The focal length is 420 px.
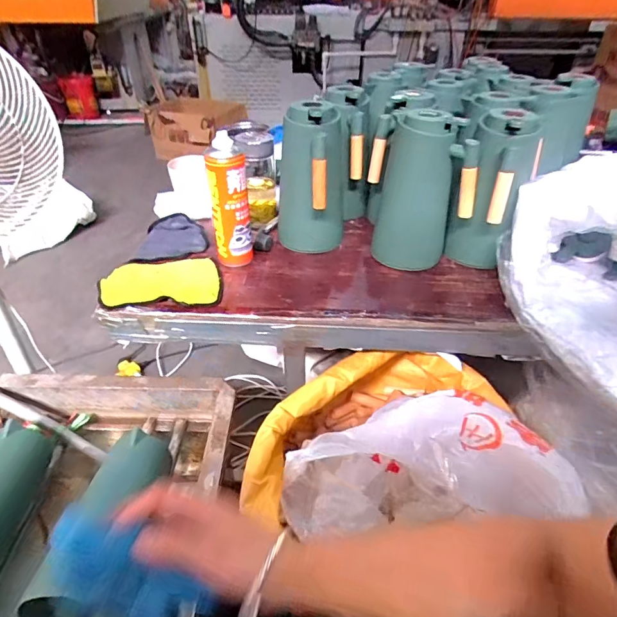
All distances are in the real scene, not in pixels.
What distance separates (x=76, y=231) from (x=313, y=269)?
2229 millimetres

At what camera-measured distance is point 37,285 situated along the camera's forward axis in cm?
221.0

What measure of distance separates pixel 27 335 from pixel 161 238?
0.417m

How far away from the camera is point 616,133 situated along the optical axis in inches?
50.85

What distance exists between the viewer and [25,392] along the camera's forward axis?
76.7cm

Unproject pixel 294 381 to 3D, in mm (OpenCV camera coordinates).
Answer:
(-51, 260, 1499)

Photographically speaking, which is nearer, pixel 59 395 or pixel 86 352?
pixel 59 395

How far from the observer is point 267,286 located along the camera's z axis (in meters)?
0.746

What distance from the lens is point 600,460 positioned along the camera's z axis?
0.626 metres

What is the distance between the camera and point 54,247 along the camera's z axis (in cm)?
232.1

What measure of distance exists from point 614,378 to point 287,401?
484 mm

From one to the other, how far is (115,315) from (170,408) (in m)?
0.212

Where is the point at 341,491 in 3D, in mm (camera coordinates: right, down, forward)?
(43, 238, 550)

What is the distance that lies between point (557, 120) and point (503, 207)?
0.225 metres

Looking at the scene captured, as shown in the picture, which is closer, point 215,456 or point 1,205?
point 215,456

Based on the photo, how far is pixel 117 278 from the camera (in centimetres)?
76.3

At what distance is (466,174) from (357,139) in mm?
242

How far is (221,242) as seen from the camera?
77.3 cm

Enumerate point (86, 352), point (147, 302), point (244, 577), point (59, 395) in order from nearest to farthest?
point (244, 577), point (147, 302), point (59, 395), point (86, 352)

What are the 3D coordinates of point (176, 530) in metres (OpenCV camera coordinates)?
(-0.099, 0.167, 0.318)

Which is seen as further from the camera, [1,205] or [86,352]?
[86,352]

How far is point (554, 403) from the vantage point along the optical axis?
2.398ft

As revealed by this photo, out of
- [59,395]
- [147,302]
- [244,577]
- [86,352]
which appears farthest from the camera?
[86,352]
